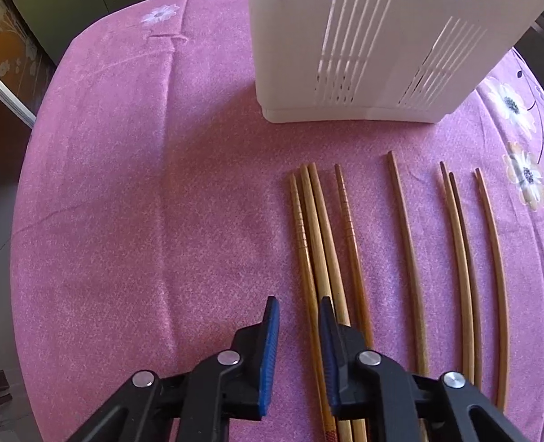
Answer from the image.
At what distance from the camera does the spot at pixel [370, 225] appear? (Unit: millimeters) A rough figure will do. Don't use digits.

one hundred forty-nine millimetres

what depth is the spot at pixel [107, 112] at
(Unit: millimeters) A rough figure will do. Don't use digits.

one hundred seventy-eight millimetres

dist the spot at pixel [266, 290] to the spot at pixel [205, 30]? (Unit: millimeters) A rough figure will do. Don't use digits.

two hundred twenty-five millimetres

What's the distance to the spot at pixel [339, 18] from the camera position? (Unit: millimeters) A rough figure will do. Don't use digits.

eighty-eight millimetres

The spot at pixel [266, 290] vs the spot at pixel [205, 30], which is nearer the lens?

the spot at pixel [266, 290]

